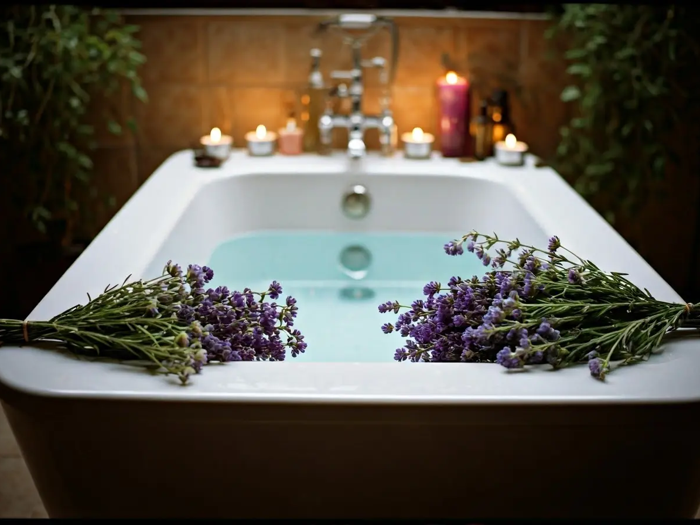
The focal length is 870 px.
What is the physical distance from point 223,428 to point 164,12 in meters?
1.96

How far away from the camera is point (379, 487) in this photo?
1.11 m

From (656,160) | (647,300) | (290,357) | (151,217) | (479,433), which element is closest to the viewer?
(479,433)

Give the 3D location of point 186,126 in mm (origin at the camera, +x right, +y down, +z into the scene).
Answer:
(-529, -441, 2825)

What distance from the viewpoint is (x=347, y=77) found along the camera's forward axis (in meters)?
2.69

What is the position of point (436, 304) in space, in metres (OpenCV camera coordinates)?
(0.13, 0.06, 1.27)

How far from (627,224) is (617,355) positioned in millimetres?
1899

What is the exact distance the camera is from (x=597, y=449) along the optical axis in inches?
42.4

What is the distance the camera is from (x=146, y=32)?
2737 millimetres

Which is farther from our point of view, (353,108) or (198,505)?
(353,108)

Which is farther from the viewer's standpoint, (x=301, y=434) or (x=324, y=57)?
(x=324, y=57)

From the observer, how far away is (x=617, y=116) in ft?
8.68

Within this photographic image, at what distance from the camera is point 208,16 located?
2.73 metres

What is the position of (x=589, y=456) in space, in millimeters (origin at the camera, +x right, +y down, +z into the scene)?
(298, 241, 1082)

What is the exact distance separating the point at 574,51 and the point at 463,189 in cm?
54

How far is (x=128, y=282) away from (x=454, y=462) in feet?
2.36

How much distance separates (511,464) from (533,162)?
1.66 meters

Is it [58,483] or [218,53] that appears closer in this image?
[58,483]

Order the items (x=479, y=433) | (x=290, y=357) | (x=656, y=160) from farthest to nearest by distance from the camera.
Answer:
(x=656, y=160)
(x=290, y=357)
(x=479, y=433)

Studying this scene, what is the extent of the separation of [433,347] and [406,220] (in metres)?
1.40

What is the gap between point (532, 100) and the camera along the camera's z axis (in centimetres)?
282

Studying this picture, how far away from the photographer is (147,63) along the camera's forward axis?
2.76 metres

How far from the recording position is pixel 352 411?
1.05 m
